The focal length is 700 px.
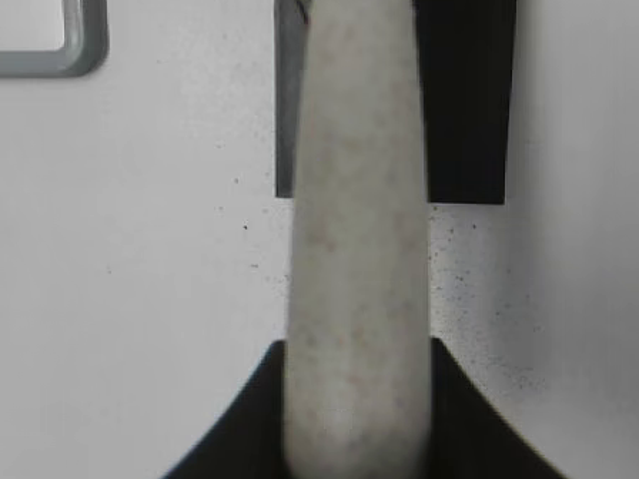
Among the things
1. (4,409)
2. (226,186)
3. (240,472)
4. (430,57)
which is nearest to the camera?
(240,472)

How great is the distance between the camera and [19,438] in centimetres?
27.8

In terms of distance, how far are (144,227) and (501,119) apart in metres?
0.130

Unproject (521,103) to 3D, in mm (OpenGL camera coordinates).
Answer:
(67, 45, -229)

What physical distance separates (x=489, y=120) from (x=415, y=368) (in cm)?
15.4

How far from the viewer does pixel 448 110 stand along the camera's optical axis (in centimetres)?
23.0

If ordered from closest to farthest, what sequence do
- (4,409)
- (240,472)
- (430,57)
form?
(240,472) < (430,57) < (4,409)

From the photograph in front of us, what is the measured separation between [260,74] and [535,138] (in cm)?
9.5

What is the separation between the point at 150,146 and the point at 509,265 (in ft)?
0.433

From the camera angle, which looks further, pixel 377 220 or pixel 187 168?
pixel 187 168

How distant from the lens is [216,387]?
0.863ft

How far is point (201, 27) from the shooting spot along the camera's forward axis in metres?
0.240

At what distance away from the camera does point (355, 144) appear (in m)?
0.092

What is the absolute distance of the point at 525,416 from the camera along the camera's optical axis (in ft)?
0.816

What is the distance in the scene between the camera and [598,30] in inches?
8.74

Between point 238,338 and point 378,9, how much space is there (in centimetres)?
18.0

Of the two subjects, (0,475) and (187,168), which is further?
(0,475)

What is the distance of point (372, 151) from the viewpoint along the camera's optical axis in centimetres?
9.2

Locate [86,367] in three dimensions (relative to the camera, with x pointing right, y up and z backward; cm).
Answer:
(-8.7, -4.8, -26.8)

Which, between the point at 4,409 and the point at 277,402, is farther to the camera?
the point at 4,409

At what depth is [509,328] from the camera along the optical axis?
244 mm

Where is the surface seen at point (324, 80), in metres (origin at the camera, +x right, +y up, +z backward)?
(0.001, 0.022, -0.095)

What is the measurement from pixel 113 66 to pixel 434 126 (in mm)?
111
